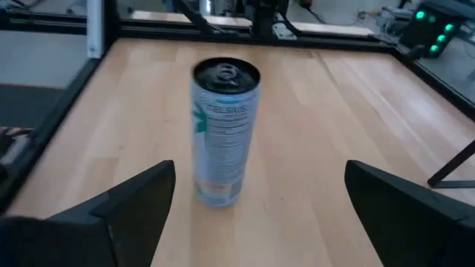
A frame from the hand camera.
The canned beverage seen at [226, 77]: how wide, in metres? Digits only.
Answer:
0.050
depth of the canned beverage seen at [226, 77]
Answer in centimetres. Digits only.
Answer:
18.1
